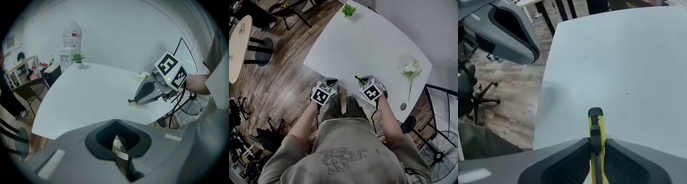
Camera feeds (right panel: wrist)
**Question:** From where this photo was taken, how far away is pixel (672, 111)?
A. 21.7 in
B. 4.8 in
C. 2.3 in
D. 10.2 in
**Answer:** B

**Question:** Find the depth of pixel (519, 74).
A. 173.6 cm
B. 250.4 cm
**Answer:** A

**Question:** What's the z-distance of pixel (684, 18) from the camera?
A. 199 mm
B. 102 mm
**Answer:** A

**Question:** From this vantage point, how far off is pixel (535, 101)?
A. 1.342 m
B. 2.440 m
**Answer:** A

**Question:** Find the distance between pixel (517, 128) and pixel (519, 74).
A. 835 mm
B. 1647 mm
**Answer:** A

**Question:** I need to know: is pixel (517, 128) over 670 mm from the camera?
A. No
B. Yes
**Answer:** B

